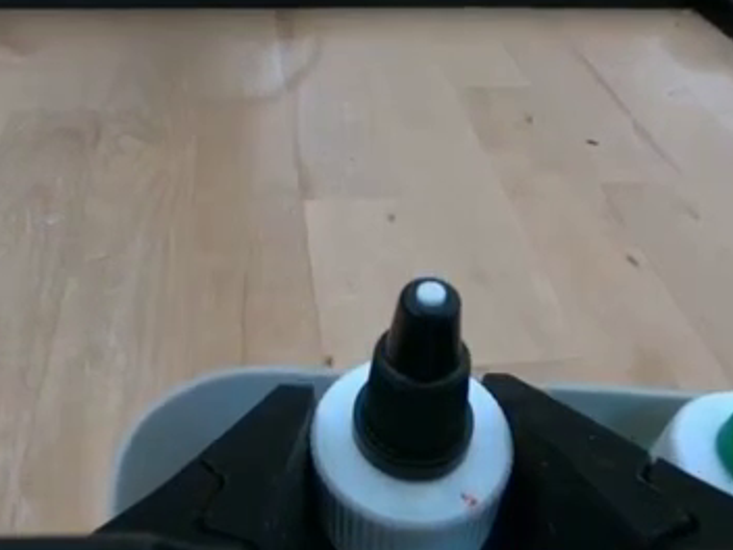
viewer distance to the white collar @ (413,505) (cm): 7.0
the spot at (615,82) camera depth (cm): 39.9
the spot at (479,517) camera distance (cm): 7.3
